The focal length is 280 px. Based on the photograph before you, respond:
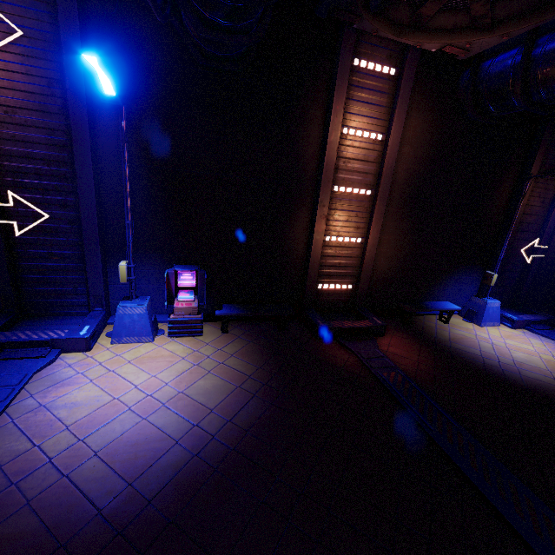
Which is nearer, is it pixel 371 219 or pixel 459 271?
pixel 371 219

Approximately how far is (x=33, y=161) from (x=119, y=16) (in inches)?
157

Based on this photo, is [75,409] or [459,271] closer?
[75,409]

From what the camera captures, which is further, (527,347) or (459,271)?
(459,271)

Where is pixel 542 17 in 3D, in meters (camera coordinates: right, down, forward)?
(5.49, -5.38, 5.77)

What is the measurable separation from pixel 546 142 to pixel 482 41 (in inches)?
252

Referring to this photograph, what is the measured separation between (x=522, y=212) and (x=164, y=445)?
14580 mm

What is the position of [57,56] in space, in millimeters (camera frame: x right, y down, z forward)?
(-5001, -5023, 6330)

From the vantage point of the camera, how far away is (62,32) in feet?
19.9

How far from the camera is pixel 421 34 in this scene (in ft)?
22.8

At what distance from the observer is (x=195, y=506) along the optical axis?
12.9ft

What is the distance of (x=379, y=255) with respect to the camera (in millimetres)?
10592

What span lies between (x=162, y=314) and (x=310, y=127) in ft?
24.6

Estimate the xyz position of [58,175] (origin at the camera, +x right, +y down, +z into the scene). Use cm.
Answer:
(-553, -257, 703)

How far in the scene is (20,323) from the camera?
24.7ft

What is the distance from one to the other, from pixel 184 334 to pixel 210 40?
23.8 ft

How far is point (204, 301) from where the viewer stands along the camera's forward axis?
7950 mm

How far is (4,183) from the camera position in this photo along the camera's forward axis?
6.80 meters

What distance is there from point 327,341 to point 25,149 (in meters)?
9.39

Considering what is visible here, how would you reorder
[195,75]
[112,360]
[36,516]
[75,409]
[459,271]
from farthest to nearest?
[459,271]
[195,75]
[112,360]
[75,409]
[36,516]

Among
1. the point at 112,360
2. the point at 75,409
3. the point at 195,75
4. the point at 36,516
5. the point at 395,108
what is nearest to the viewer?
the point at 36,516

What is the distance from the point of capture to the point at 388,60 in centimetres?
824

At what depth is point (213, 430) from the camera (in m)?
5.18
